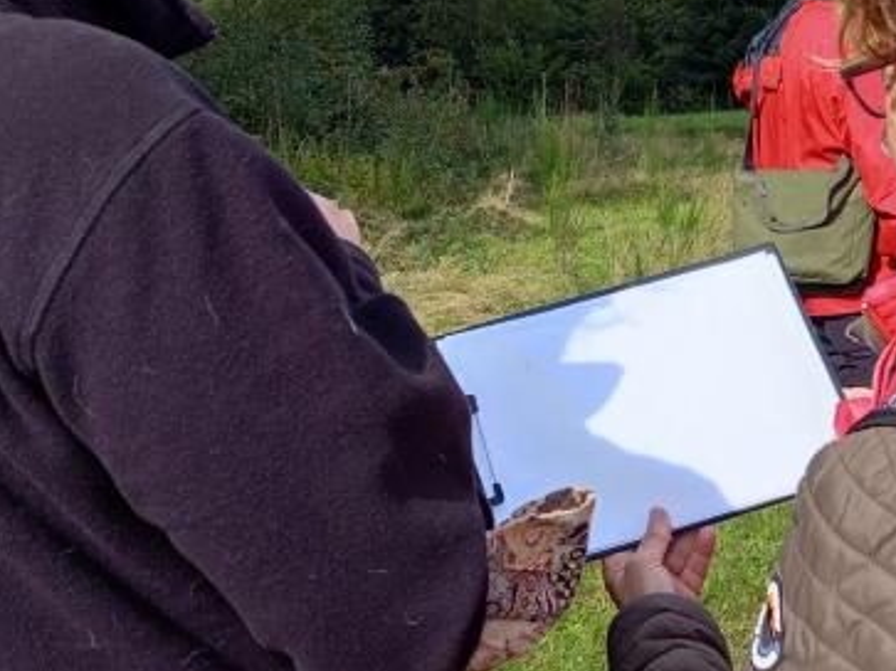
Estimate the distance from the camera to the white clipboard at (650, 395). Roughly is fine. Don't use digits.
One hundred sixty-two centimetres
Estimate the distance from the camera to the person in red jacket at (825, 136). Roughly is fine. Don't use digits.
Three hundred thirty-six centimetres
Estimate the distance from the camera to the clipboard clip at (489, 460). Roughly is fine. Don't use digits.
One hundred fifty-eight centimetres
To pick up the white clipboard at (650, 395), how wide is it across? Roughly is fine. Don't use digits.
Twenty-one centimetres
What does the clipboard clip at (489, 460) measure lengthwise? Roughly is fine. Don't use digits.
Ten centimetres
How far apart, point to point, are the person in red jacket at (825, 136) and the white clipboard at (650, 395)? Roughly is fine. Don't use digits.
One hundred eighty-one centimetres
